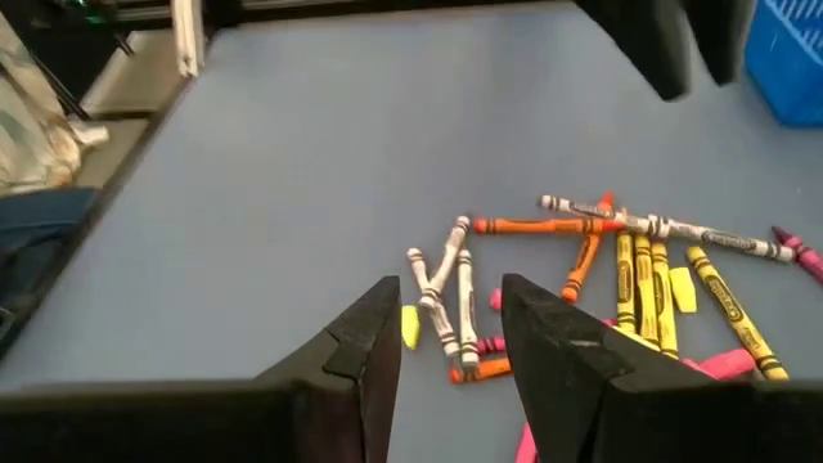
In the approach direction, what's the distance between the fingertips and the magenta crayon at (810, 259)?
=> 12.3 centimeters
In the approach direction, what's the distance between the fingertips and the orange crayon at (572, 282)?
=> 12.8 centimeters
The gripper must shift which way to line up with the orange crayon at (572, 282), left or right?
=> right
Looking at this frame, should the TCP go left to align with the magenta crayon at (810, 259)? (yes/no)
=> no
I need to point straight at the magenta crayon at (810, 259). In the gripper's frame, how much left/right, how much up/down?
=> right 22.1 centimeters / down 4.4 centimeters
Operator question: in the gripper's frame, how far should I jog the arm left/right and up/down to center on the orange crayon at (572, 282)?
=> right 8.7 centimeters / down 6.1 centimeters
